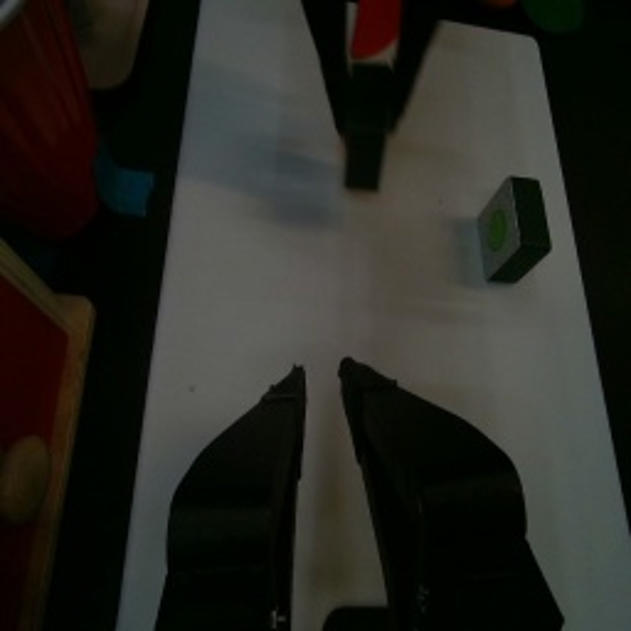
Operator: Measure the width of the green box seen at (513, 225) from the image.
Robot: 3.6 cm
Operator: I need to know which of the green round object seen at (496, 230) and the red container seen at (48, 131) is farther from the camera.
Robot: The green round object
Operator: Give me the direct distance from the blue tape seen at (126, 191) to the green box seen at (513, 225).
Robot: 22.2 cm
